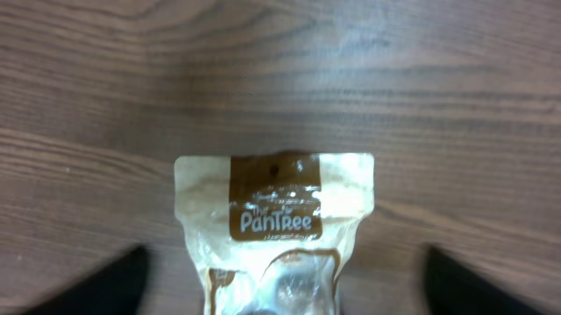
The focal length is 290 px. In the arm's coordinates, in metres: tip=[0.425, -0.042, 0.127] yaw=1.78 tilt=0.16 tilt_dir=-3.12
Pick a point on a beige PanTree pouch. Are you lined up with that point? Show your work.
Beige PanTree pouch: pixel (272, 209)
Where the gripper would land: (275, 151)
Gap right in the image ≈ -0.002 m
Gap up in the image ≈ -0.038 m
Image right, in the arm's axes = (cos(yaw), sin(yaw)) = (cos(1.78), sin(1.78)) = (-0.208, 0.978)
Image up, in the arm's axes = (-sin(yaw), cos(yaw)) = (-0.978, -0.208)
Move = gap right × image right + gap up × image up = -0.002 × (-0.208, 0.978) + (-0.038) × (-0.978, -0.208) = (0.038, 0.006) m
Target = tip + move = (0.425, -0.042) + (0.038, 0.006) = (0.463, -0.036) m
Length of the move = √(0.038² + 0.006²) = 0.038 m
Lined up (within 0.02 m)? 0.038 ≥ 0.02, so no
